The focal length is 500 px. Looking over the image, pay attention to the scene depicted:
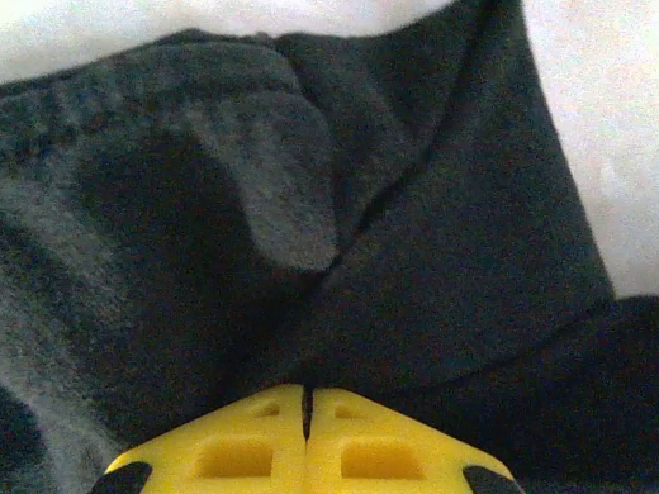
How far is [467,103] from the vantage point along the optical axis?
0.300ft

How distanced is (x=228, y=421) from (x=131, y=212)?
35 mm

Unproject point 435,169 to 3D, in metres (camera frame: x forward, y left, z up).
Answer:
(0.092, -0.019, 0.014)

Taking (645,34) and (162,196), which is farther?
(645,34)

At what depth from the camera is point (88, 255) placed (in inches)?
2.79

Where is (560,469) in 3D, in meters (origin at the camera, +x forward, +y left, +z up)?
(0.109, -0.049, -0.047)

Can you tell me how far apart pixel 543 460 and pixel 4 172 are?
4.50 inches

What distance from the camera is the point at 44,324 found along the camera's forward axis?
0.07 meters

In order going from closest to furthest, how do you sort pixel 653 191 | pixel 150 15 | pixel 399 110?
pixel 150 15, pixel 399 110, pixel 653 191

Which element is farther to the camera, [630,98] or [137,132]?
[630,98]

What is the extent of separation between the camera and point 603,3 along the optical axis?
0.10 metres

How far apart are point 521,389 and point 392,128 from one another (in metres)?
0.06

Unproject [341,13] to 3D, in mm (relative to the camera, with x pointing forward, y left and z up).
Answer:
(78, -2, 37)

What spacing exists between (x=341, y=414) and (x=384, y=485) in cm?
2.0

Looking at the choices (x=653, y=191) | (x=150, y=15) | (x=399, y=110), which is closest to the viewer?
(x=150, y=15)

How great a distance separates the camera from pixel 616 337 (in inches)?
4.62

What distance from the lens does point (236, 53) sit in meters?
0.07

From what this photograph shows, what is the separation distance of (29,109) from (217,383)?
0.05 m

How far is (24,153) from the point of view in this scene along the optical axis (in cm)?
6.5

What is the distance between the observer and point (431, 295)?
100 millimetres

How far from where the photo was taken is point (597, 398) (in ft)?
0.37

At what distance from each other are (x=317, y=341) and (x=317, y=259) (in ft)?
0.05
